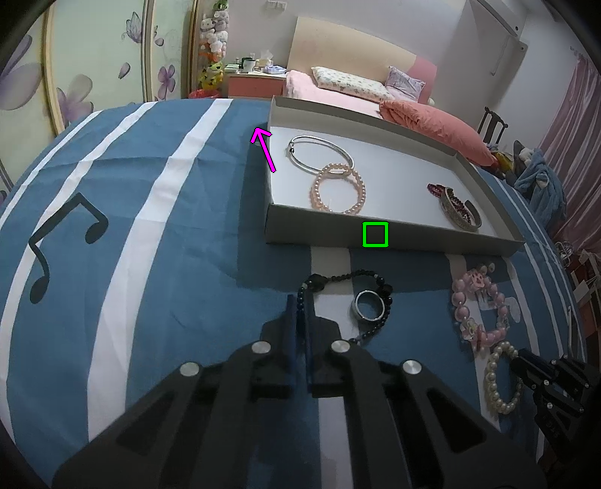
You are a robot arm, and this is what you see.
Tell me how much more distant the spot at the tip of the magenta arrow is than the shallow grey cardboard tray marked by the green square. approx. 9.7 cm
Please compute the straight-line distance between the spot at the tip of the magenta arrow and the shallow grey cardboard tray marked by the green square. approx. 19.1 cm
